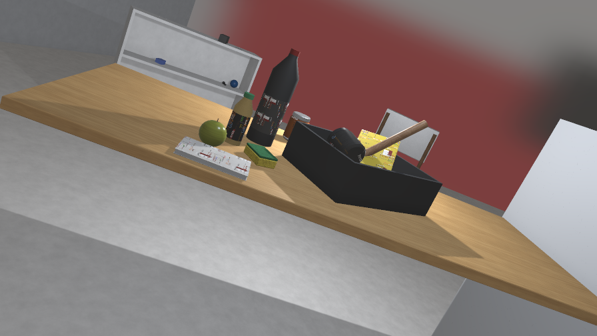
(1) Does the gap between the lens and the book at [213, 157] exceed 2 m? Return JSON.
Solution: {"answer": false}
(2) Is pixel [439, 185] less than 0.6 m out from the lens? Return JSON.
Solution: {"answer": false}
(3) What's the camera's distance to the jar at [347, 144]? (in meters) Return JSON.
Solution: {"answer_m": 1.28}
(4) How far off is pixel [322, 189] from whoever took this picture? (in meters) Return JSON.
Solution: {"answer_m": 1.26}
